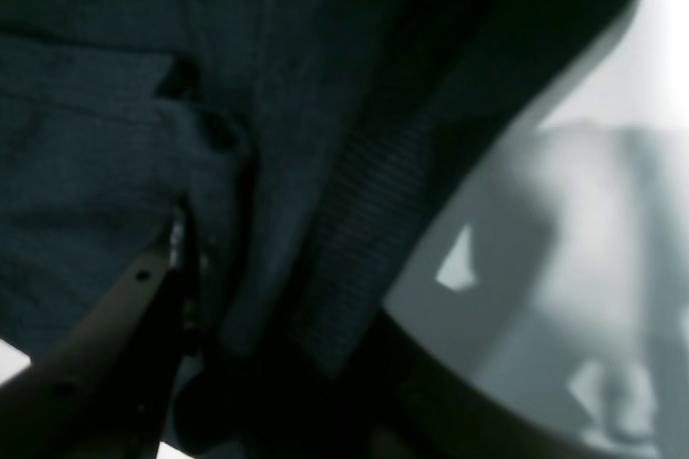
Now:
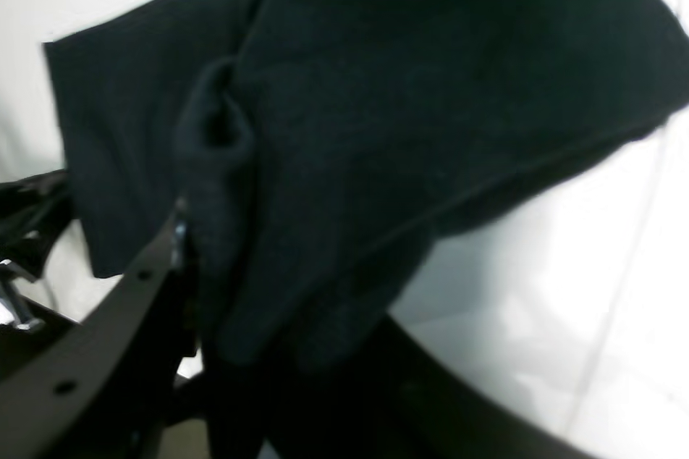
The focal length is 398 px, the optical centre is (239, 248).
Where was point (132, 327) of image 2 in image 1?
on the gripper
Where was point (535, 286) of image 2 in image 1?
hidden
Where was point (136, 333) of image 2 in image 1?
on the gripper
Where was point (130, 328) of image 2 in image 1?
on the gripper
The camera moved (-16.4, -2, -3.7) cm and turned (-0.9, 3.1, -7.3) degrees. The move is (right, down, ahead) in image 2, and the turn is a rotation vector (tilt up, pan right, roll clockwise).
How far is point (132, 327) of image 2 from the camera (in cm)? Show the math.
Same point in image 1: it moves with the camera, so can't triangulate
Estimated depth ≈ 7.0 cm
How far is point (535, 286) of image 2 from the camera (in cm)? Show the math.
Same point in image 1: hidden, so can't triangulate
Estimated depth ≈ 18.0 cm
